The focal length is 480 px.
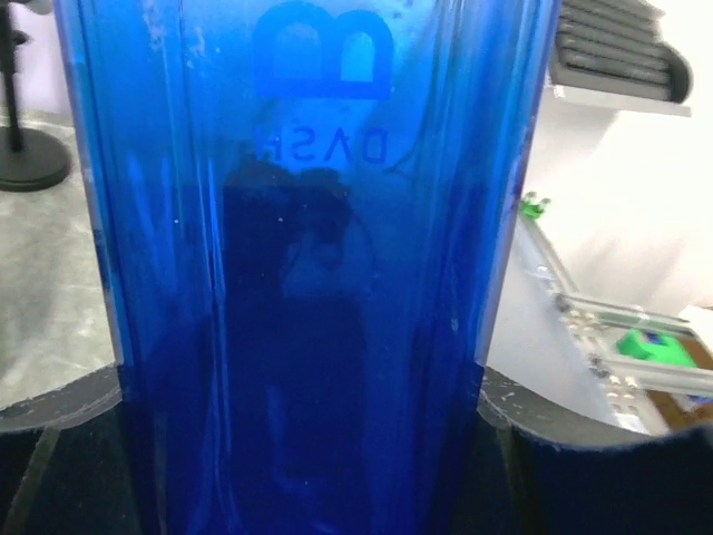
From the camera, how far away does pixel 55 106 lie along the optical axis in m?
0.678

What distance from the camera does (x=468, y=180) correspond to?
0.076m

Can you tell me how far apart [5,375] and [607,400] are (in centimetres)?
69.1

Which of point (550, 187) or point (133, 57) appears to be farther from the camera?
point (550, 187)

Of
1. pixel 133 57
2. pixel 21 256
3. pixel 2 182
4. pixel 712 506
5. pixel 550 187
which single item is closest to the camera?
pixel 712 506

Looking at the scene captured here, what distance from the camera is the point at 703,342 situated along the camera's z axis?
0.819 m

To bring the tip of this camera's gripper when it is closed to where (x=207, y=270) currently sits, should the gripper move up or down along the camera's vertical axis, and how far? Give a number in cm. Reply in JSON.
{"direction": "up", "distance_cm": 1.8}

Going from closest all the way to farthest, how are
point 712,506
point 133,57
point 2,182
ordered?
point 712,506 < point 133,57 < point 2,182

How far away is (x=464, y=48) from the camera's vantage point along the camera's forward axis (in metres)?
0.069

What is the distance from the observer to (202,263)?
0.076 metres

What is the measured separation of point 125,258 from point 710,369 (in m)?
0.975

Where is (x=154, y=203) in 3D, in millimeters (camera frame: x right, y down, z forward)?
(-31, -10, 72)

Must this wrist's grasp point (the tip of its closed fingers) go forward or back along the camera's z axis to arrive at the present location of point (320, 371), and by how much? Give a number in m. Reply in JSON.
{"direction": "back", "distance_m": 0.068}

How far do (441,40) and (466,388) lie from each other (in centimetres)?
5.7

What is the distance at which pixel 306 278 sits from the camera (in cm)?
7.9

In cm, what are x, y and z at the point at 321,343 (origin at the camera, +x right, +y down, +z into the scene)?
(-0.6, 1.3, 8.0)

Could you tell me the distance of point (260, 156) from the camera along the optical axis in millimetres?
72

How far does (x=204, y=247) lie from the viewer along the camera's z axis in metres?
0.076

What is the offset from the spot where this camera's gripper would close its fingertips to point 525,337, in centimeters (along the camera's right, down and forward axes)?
(25.6, 8.2, 55.6)

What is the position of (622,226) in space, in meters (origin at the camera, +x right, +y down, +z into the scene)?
(0.651, -0.100, 1.208)

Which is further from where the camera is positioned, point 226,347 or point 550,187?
point 550,187

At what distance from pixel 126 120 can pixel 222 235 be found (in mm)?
21

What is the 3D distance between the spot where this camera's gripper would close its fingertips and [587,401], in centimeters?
62.0

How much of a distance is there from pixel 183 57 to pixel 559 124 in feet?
3.411

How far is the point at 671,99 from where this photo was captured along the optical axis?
0.802 meters

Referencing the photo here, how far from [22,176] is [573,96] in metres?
0.656

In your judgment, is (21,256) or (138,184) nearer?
(138,184)
